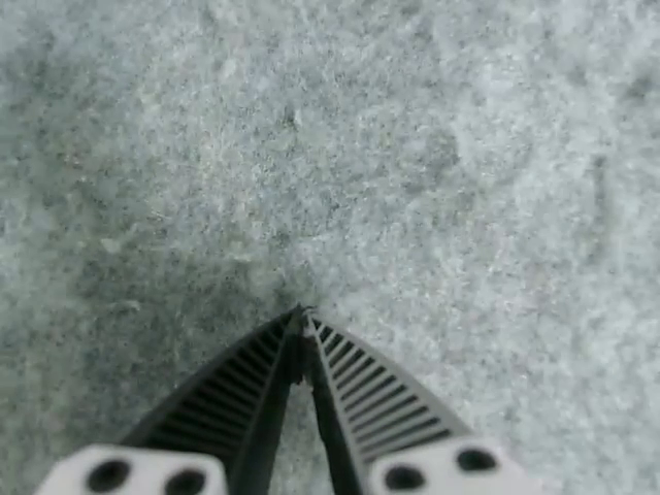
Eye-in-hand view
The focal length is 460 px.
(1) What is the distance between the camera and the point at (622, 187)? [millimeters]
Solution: That's 130 millimeters.
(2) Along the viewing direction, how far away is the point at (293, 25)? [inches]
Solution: About 5.6 inches.
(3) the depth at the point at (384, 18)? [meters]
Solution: It's about 0.141 meters away.
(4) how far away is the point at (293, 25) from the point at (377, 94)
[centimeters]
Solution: 3.4 centimeters or so.
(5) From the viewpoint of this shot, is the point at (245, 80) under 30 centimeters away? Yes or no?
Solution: Yes
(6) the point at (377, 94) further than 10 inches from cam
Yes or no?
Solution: No
